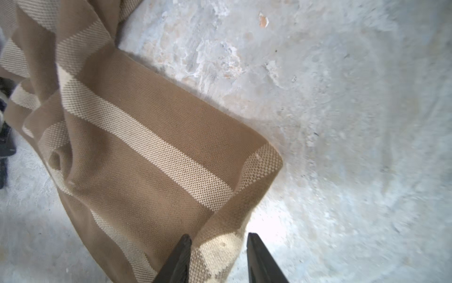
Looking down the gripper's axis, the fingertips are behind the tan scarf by 8.5 cm.
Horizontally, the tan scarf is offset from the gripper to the left.
